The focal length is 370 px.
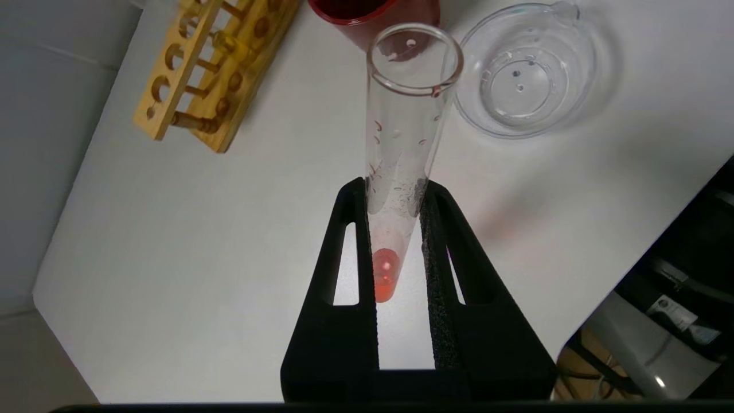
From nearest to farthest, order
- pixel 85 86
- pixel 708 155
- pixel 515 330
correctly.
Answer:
pixel 515 330 < pixel 708 155 < pixel 85 86

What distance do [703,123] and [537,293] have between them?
0.152 metres

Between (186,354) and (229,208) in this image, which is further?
(186,354)

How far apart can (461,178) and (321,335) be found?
242 mm

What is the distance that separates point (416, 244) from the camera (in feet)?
1.029

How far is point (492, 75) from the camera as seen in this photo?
0.938ft

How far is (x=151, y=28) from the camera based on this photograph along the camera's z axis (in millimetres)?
453

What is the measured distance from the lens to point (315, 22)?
1.160 feet

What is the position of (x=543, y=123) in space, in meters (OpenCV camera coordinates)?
(0.133, -0.059, 0.272)

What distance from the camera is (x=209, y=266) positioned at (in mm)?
413

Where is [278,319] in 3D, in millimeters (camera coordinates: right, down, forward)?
(-85, 117, 373)

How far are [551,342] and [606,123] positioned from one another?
0.529 feet

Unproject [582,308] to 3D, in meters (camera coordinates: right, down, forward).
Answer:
(0.156, 0.075, 0.262)

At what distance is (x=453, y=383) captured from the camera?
0.200 ft

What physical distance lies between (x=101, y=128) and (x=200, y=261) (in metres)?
0.249

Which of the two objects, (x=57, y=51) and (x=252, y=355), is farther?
(x=57, y=51)

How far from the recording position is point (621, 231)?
9.91 inches

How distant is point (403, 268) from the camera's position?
31.7 cm

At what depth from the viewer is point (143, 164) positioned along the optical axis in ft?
1.507

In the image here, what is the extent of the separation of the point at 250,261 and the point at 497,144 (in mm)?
267

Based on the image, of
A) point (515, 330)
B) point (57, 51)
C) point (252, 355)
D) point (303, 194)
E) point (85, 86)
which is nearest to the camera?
point (515, 330)

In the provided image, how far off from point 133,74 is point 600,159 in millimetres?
523
